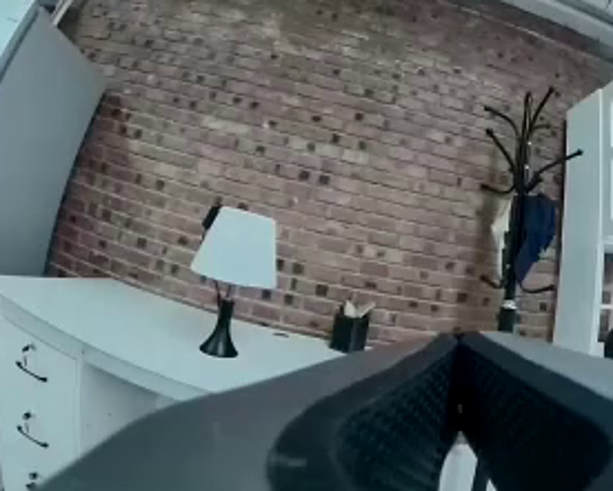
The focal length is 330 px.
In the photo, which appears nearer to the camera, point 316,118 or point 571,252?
point 571,252

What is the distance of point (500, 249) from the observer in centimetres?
94.3

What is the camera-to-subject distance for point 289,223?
1340 mm

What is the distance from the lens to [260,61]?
1392 millimetres

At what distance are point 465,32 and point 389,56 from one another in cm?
43.0

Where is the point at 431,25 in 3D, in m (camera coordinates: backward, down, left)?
(-1.301, -1.045, -0.526)

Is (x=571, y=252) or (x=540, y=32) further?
(x=540, y=32)

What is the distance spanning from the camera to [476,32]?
127.1 centimetres

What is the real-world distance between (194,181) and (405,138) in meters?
0.865

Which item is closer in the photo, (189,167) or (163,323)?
(163,323)

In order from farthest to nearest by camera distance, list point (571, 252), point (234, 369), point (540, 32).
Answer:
point (540, 32) → point (571, 252) → point (234, 369)

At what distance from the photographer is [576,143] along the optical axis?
1051 millimetres

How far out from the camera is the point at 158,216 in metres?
1.410

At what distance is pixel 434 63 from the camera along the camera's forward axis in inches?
50.86

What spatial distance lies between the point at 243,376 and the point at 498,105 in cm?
141.2

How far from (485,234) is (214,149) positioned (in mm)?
1153

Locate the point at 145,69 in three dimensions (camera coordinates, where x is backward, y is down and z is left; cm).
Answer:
(-146.1, -73.0, 78.1)

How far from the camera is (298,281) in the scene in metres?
1.326

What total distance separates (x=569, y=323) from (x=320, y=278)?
3.151ft

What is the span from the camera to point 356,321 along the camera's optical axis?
3.646ft

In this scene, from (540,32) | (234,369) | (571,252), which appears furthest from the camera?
(540,32)

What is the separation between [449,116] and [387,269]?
2.324 ft

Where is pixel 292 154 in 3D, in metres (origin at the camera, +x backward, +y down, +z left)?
(-1.352, -0.354, 0.068)
